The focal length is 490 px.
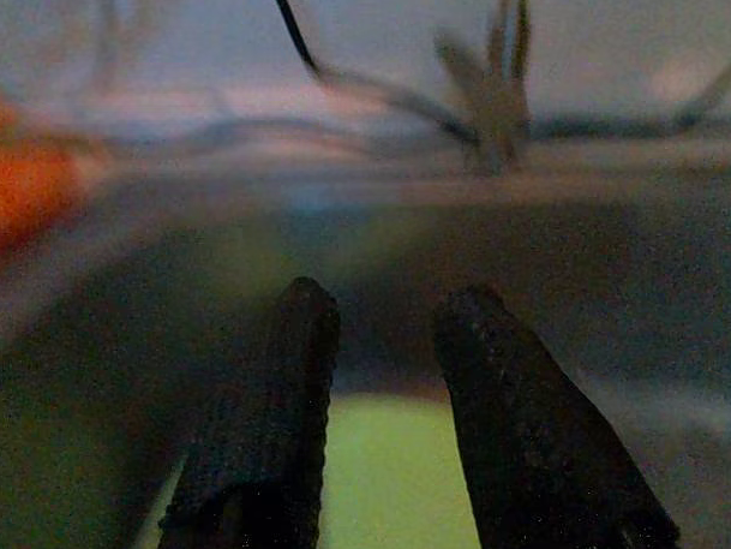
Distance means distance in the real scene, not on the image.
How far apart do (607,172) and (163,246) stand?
28.9cm

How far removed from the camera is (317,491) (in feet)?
0.207

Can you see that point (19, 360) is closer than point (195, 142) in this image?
Yes

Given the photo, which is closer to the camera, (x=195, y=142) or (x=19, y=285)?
(x=19, y=285)

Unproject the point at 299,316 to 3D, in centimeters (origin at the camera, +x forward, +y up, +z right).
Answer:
(8.1, -0.7, -1.1)

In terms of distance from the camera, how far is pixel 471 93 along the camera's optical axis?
13.30 inches

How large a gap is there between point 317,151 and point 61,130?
19.7 centimetres

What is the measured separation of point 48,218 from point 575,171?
0.334 meters

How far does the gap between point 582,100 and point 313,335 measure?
358mm

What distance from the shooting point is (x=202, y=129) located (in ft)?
1.182

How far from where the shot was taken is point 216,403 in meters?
0.066

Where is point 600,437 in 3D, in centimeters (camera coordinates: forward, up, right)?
(6.3, -2.1, 3.1)

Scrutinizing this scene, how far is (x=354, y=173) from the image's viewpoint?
0.330 m

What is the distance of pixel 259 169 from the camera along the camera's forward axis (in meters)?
0.340

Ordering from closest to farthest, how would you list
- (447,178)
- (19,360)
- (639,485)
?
(639,485), (19,360), (447,178)

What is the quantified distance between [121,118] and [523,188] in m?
0.298

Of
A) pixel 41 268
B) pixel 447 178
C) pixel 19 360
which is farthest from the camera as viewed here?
pixel 447 178

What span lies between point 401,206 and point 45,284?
0.196 m

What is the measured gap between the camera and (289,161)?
1.156 feet

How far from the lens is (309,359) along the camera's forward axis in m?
0.072

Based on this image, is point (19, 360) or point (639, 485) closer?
point (639, 485)

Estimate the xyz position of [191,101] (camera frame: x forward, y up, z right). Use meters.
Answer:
(0.355, 0.130, -0.131)

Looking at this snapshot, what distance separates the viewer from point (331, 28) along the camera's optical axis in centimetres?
32.2
